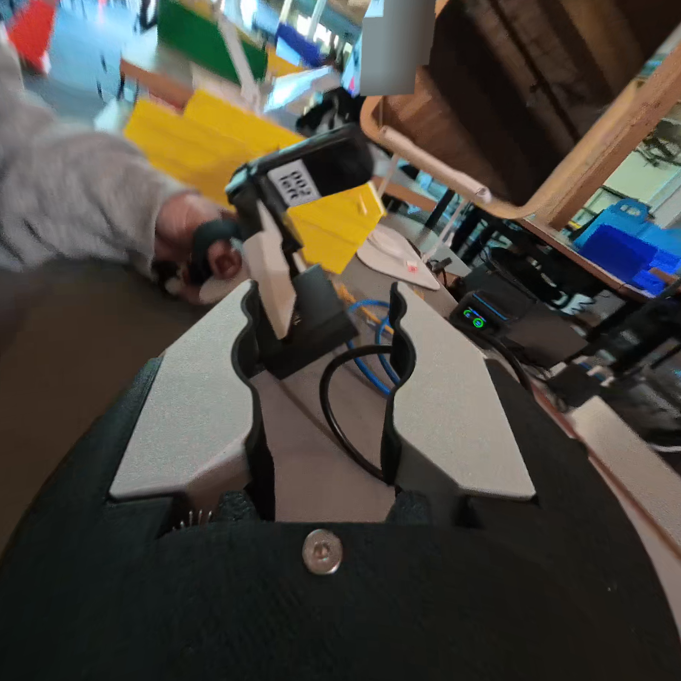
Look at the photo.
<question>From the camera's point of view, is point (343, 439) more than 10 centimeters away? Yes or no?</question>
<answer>yes</answer>
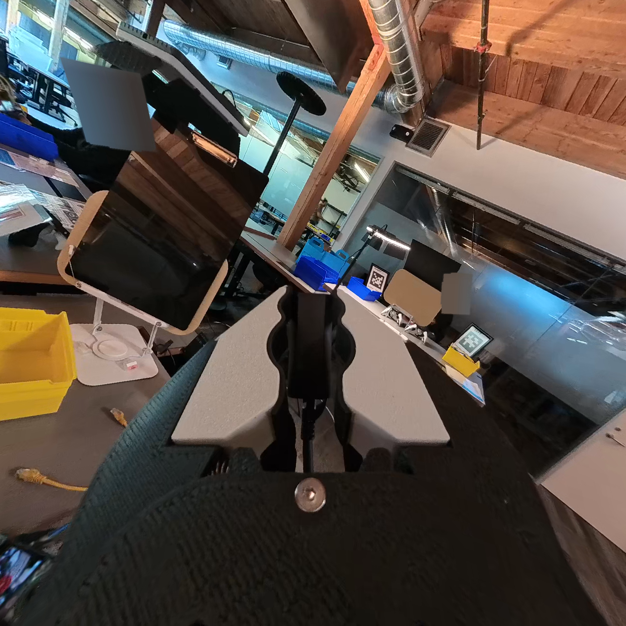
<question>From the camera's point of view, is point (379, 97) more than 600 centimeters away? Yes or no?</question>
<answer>no</answer>
